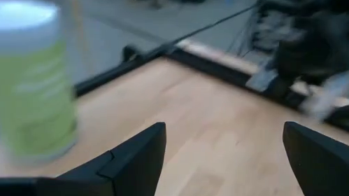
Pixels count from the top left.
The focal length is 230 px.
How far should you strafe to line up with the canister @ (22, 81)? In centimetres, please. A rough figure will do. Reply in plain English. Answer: Laterally, the canister @ (22, 81) lies away from the gripper tips by 22 centimetres left.
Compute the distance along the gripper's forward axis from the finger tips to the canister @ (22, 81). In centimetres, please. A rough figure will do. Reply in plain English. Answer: The canister @ (22, 81) lies ahead of the gripper tips, along the gripper axis, by 15 centimetres.
